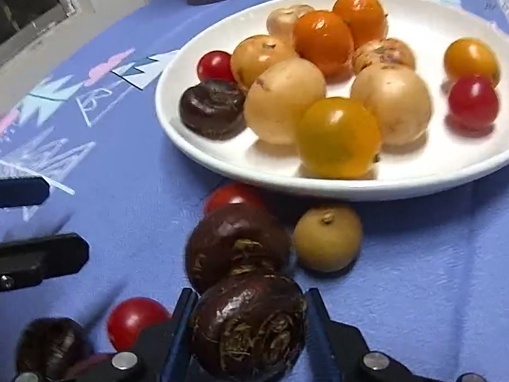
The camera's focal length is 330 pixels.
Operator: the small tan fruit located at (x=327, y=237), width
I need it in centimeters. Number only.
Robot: 2.8
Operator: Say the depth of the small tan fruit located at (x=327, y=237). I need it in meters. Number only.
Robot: 0.120
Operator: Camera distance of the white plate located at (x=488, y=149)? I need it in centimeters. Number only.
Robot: 13.6
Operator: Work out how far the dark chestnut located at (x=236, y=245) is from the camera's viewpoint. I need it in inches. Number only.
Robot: 4.6
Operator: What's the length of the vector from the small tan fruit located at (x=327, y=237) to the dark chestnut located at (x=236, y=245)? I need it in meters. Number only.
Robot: 0.034
